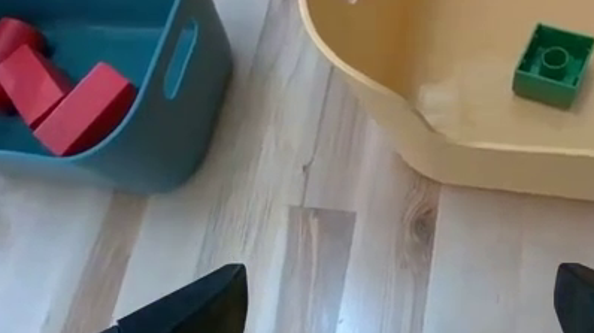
### From the teal tray at (127, 17), is the gripper toward the left or right edge of the image?
Options: right | left
right

### left or right: which way should the red cylinder block at (14, 33) move to be centred horizontally in the shot?
Options: left | right
right

### Which vertical direction, in this photo, should the gripper move to close the distance between itself and the red cylinder block at (14, 33)?
Options: up | down
up

